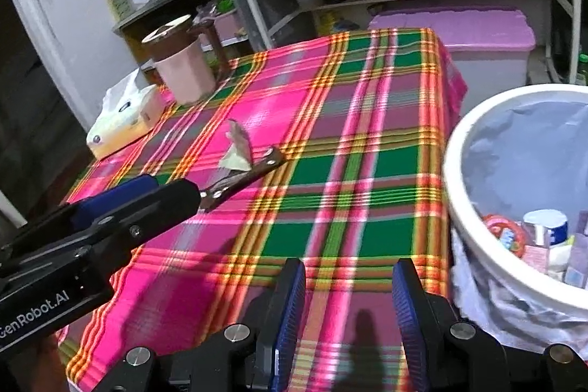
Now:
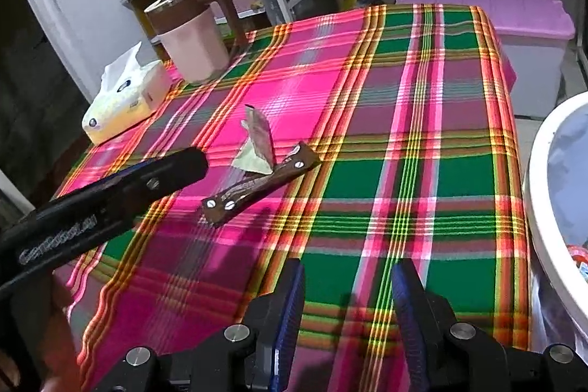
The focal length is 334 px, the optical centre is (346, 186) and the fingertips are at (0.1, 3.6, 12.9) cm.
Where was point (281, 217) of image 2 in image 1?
[257, 201]
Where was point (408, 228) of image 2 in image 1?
[350, 201]
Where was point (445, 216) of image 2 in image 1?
[378, 190]
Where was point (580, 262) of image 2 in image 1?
[503, 228]
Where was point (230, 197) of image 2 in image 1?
[217, 188]
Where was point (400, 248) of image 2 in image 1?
[344, 215]
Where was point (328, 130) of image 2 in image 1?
[295, 136]
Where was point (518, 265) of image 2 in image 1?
[433, 222]
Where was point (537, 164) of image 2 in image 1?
[453, 149]
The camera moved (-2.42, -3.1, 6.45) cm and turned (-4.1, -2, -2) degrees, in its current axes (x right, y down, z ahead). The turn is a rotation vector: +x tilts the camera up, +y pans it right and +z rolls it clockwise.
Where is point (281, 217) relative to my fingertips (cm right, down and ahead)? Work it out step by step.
Match in image 1: (257, 201)
Lens distortion: small
Corrected for the turn = (257, 201) rotated by (4.1, 2, 2) degrees = (269, 174)
Parallax in y = 174 - 217 = -43 px
Pixels from centre = 174 - 186 = -12 px
Depth = (focal length · move down - pixels from centre · move ahead) / parallax = (334 · (-3.1) - (-12) · 6.45) / (-43) = (-1035.4 - (-77.4)) / (-43) = -958 / (-43) = 22.3 cm
Right of the camera = (x - centre x) · depth / focal length = (281 - 346) · 22.3 / 334 = -4.3 cm
Down from the camera = (y - centre y) · depth / focal length = (217 - 186) · 22.3 / 334 = 2.1 cm
Offset = (right, down, depth) - fingertips = (-4.3, 2.1, 22.3) - (0.1, 3.6, 12.9) = (-4.4, -1.5, 9.4) cm
Between the fingers? no
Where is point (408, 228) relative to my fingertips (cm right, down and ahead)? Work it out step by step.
Match in image 1: (350, 201)
Lens distortion: small
Corrected for the turn = (350, 201) rotated by (4.1, 2, 2) degrees = (362, 177)
Parallax in y = 177 - 228 = -51 px
Pixels from centre = 177 - 186 = -9 px
Depth = (focal length · move down - pixels from centre · move ahead) / parallax = (334 · (-3.1) - (-9) · 6.45) / (-51) = (-1035.4 - (-58.05)) / (-51) = -977.35 / (-51) = 19.2 cm
Right of the camera = (x - centre x) · depth / focal length = (408 - 346) · 19.2 / 334 = 3.6 cm
Down from the camera = (y - centre y) · depth / focal length = (228 - 186) · 19.2 / 334 = 2.4 cm
Offset = (right, down, depth) - fingertips = (3.6, 2.4, 19.2) - (0.1, 3.6, 12.9) = (3.5, -1.2, 6.3) cm
Between the fingers? no
